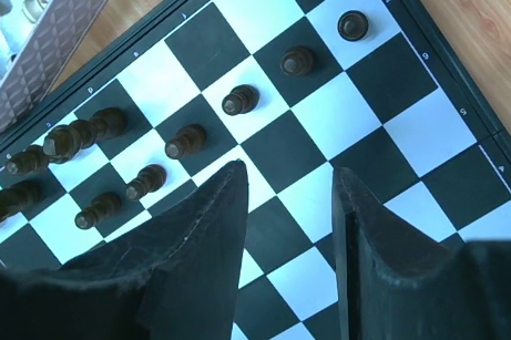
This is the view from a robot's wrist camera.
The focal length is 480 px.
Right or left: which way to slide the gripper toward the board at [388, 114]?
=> Right.
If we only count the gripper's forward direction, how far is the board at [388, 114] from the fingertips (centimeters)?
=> Roughly 8.1 centimeters.
